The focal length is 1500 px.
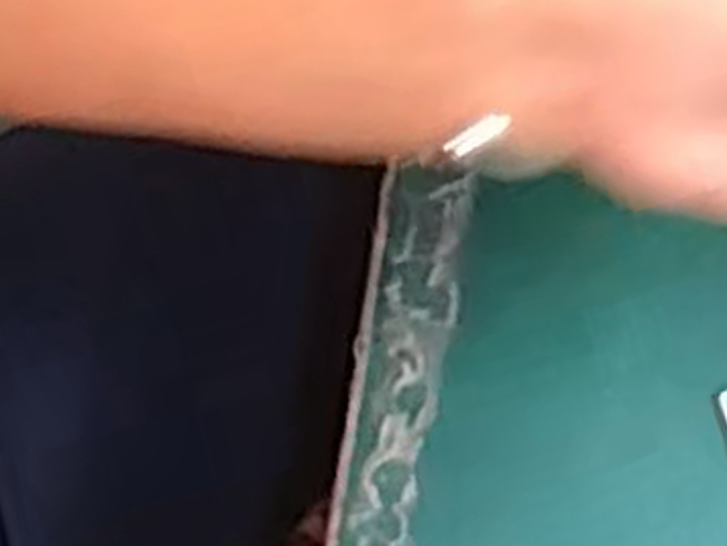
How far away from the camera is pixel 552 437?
352 millimetres

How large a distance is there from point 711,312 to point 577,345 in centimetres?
3.4

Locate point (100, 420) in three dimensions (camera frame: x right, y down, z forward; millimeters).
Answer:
(-88, 49, 521)

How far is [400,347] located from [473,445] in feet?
0.095

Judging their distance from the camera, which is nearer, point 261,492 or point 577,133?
point 577,133

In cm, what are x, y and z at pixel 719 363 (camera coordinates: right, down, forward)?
(8.5, 2.2, 35.4)

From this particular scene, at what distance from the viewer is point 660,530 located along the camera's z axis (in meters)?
0.344

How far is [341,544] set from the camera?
0.347 metres

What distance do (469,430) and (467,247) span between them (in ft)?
0.145

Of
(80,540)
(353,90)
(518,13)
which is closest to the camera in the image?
(518,13)

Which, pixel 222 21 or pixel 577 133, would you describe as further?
pixel 222 21

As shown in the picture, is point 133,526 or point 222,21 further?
point 133,526

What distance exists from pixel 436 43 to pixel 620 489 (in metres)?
0.162

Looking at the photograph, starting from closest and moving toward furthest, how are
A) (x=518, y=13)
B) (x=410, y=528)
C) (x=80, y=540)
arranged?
1. (x=518, y=13)
2. (x=410, y=528)
3. (x=80, y=540)

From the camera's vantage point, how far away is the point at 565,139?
21.8 cm

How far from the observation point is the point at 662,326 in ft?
1.172

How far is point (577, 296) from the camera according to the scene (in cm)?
36.0

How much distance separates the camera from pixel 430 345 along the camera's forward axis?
358 mm

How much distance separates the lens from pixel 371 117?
24.0 cm

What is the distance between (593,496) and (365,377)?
0.060 metres

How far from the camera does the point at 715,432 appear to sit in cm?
35.0

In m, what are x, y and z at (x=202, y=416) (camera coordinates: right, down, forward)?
(-0.054, 0.049, 0.526)
